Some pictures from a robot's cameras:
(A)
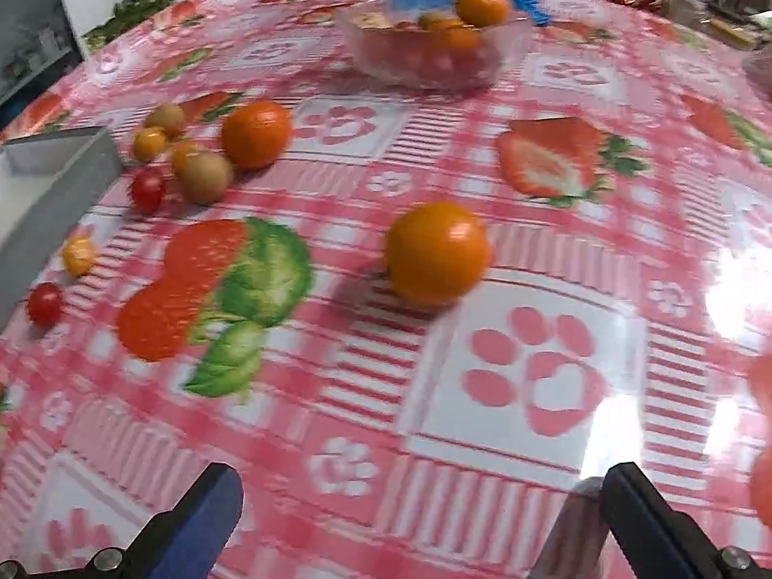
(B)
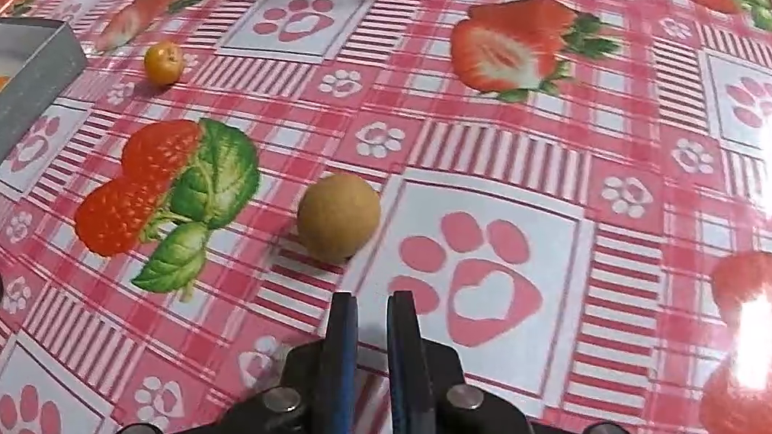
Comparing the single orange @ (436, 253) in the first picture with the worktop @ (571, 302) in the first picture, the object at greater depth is the worktop.
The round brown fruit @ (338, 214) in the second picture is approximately 2.9 cm in width.
